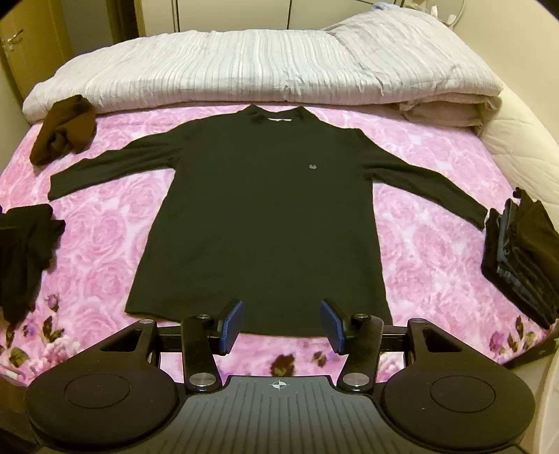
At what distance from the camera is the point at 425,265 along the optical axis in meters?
0.514

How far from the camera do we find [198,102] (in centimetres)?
70.4

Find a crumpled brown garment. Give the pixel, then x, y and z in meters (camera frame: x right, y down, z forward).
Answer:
[63, 129], at (-0.614, -0.333, 0.531)

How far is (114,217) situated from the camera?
51.2 cm

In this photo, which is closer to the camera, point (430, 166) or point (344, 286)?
point (344, 286)

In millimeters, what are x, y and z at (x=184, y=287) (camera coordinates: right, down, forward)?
(-158, 77, 447)

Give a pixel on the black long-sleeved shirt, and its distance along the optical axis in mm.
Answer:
(262, 217), 529 mm

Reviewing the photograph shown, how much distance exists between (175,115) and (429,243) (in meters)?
0.764

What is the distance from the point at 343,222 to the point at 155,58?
0.825 metres

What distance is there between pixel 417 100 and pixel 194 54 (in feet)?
2.545

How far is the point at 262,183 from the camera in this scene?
568 millimetres

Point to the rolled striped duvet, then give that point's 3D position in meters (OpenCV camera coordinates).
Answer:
(245,66), at (-0.087, -0.532, 0.662)

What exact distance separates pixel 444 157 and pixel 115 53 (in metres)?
1.309

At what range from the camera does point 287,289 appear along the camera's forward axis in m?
0.465

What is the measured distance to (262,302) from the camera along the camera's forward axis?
0.450 meters

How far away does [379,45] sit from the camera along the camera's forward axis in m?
0.739

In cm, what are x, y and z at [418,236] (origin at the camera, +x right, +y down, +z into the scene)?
(33.5, -1.6, 54.7)

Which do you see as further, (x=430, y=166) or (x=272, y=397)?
(x=430, y=166)

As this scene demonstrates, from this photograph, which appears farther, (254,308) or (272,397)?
(254,308)

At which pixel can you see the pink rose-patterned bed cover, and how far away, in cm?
(419, 244), 53.7 cm

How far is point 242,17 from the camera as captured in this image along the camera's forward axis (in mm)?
1306
